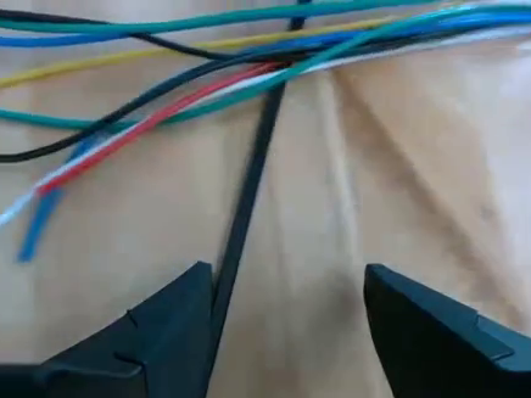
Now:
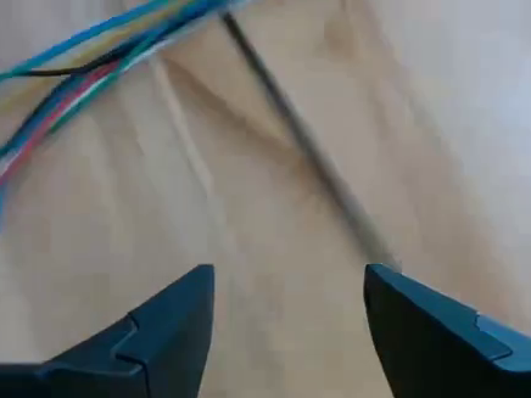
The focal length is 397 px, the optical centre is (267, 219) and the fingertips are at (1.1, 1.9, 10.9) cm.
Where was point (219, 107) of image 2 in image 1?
[387, 150]
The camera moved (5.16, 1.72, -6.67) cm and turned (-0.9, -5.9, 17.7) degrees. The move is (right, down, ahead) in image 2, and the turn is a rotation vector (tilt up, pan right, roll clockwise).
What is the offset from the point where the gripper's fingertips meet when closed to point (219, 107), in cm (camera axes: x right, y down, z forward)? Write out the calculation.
Match in image 1: (387, 150)
Lens distortion: small
With the camera's turn undone = (387, 150) rotated by (0.9, 5.9, -17.7) degrees = (404, 100)
Disparity in x = 404 - 219 = 185 px
Pixels from centre = 404 - 267 = 137 px
Depth = (focal length · move right - pixels from centre · move ahead) / disparity = (397 · 5.16 - 137 · (-6.67)) / 185 = (2048.52 - (-913.79)) / 185 = 2962.31 / 185 = 16.0 cm
Right of the camera = (x - centre x) · depth / focal length = (219 - 267) · 16.0 / 397 = -1.9 cm
Down from the camera = (y - centre y) · depth / focal length = (107 - 219) · 16.0 / 397 = -4.5 cm
From the fingertips = (right, down, depth) - fingertips = (-1.9, -4.5, 16.0) - (1.1, 1.9, 10.9) = (-3.0, -6.4, 5.1) cm
Would the fingertips close on that exact spot? no
